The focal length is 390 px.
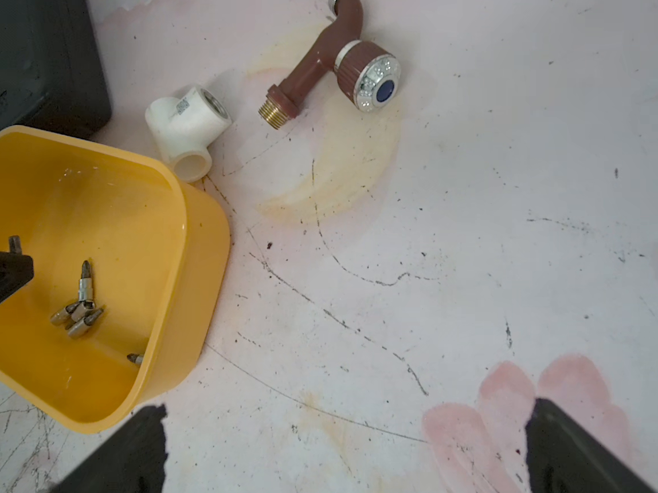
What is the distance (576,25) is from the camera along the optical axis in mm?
220

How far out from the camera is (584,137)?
0.21m

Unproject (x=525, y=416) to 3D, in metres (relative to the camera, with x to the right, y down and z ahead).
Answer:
(0.108, 0.085, 0.217)

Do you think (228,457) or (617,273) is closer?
(617,273)

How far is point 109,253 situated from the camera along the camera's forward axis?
1.137 ft

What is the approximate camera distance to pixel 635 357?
7.84 inches

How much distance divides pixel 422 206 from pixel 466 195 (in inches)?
1.12

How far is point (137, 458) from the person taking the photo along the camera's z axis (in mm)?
90

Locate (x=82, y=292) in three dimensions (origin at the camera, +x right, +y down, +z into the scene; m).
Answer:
(-0.210, 0.035, 0.341)

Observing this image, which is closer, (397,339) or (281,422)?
(397,339)

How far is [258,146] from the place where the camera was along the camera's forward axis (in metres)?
0.30

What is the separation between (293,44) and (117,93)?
0.19 metres

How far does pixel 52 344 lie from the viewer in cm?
33.5

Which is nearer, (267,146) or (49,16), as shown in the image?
(267,146)

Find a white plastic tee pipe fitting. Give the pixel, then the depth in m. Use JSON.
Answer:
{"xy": [187, 123], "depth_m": 0.286}

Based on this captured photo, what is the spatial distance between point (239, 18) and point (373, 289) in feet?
0.81

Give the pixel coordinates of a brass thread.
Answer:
[274, 113]

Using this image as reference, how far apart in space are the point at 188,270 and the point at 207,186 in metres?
0.09

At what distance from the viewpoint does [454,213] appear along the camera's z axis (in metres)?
0.24
